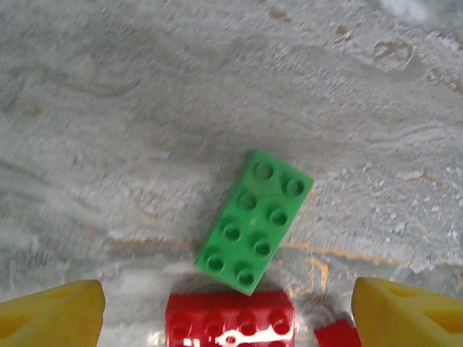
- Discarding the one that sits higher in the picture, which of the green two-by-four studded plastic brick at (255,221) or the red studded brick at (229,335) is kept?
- The red studded brick
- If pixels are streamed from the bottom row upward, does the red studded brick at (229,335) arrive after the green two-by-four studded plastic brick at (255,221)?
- No
